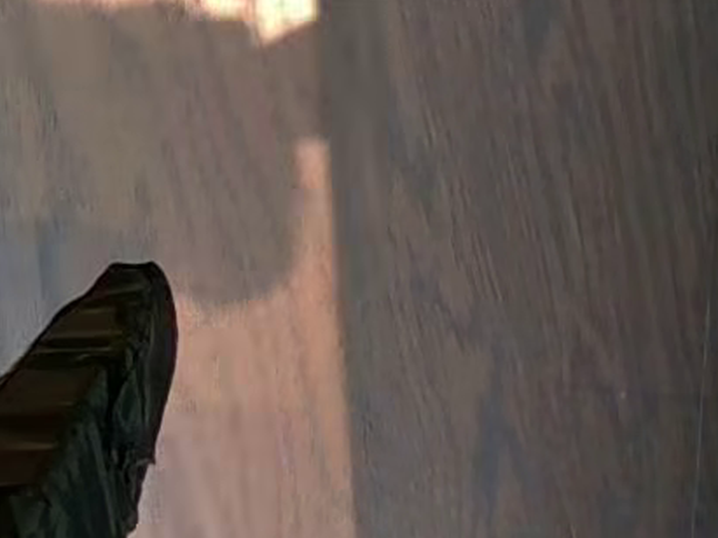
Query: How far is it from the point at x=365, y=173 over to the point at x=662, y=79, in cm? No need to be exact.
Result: Around 11 centimetres.
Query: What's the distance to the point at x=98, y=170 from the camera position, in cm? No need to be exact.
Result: Maybe 36 centimetres.
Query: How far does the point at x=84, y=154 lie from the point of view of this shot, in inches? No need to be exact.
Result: Somewhere near 14 inches.
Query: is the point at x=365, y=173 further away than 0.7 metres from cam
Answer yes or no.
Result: no
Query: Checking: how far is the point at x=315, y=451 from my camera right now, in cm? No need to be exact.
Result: The depth is 40 centimetres.
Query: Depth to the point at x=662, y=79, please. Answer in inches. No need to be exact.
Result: The depth is 15 inches.
